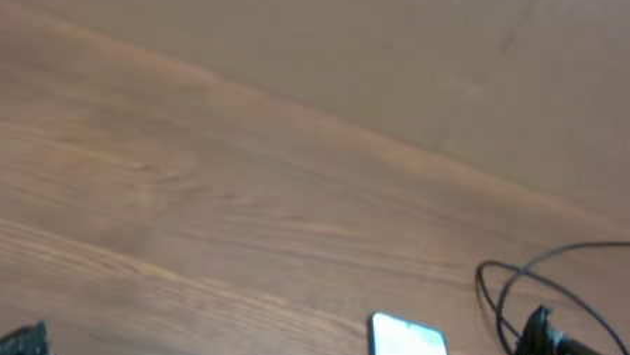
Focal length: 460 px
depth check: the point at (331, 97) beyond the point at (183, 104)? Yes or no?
Yes
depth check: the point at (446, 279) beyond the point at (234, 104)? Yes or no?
No
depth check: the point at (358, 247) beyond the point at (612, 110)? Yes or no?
No
